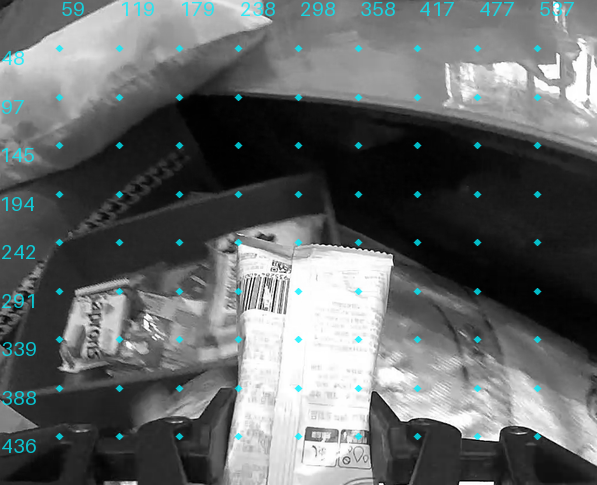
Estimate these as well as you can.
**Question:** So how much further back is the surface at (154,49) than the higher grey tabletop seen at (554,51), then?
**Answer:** approximately 6.1 centimeters

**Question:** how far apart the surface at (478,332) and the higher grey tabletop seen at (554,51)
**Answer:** approximately 22.8 centimeters

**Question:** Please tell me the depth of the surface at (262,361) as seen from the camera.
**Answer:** approximately 12.7 centimeters

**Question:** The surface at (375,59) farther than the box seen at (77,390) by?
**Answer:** approximately 5.2 centimeters

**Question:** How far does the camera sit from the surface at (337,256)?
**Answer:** approximately 15.0 centimeters

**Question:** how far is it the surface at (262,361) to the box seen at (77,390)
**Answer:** approximately 20.6 centimeters

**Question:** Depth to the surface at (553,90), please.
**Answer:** approximately 22.3 centimeters

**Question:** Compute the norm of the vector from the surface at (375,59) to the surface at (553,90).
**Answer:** approximately 13.9 centimeters

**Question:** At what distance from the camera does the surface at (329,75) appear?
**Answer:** approximately 31.1 centimeters

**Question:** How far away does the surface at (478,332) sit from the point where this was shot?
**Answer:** approximately 30.8 centimeters

